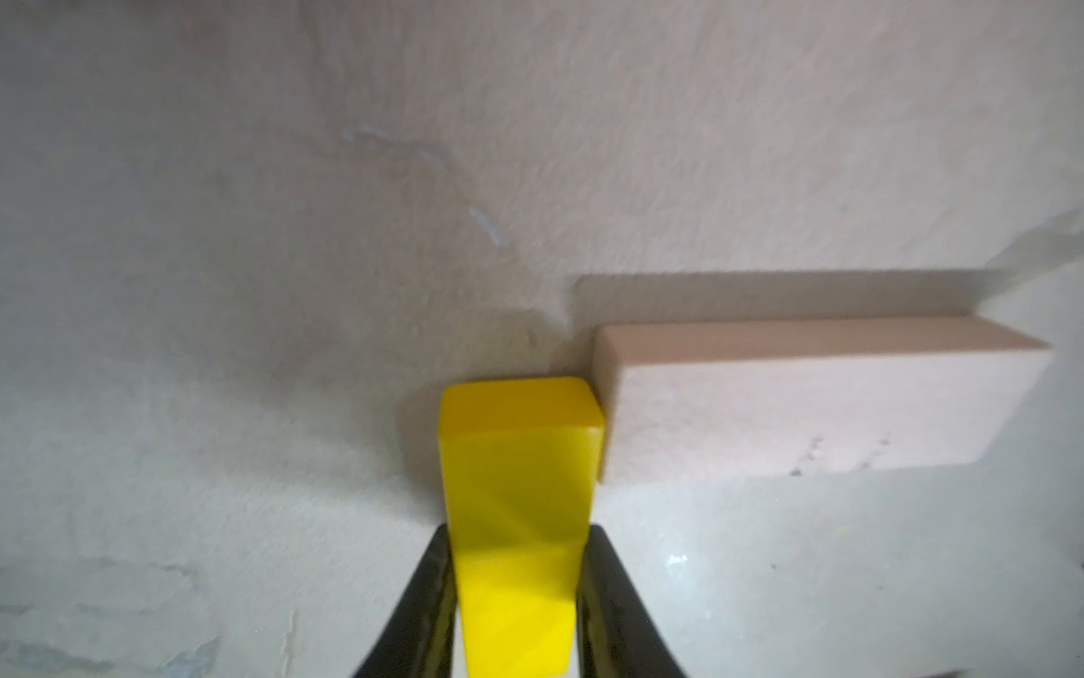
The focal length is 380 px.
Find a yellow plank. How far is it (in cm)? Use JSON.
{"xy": [521, 431], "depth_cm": 6.7}
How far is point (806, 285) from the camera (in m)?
0.074
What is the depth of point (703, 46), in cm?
5.7
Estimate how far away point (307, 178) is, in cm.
6.2
